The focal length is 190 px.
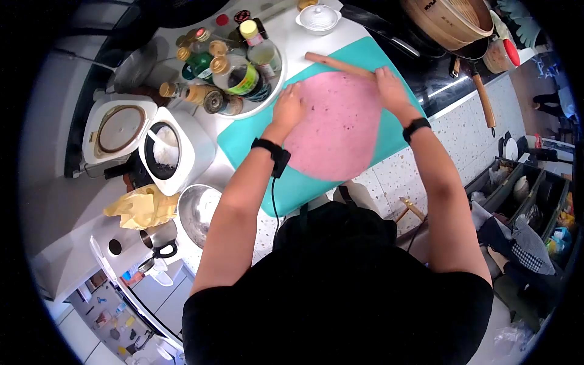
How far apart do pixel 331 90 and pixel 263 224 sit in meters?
1.280

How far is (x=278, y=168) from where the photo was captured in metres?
0.420

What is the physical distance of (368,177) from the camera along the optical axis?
136.4cm

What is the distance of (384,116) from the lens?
485 mm

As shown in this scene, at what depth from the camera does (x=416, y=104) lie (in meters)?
0.458

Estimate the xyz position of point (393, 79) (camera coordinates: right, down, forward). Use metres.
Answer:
(0.224, -0.255, 0.375)

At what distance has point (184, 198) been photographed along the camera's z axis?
549mm

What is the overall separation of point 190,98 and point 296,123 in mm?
279

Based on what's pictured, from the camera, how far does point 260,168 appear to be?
0.339 m

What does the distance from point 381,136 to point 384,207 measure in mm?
1050

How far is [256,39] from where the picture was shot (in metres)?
0.282

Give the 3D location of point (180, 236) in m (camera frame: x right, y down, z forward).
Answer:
(-0.564, 0.250, 0.702)

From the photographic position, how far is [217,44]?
8.72 inches

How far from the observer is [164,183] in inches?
17.96

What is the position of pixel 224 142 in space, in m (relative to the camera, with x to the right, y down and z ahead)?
(-0.253, -0.128, 0.558)
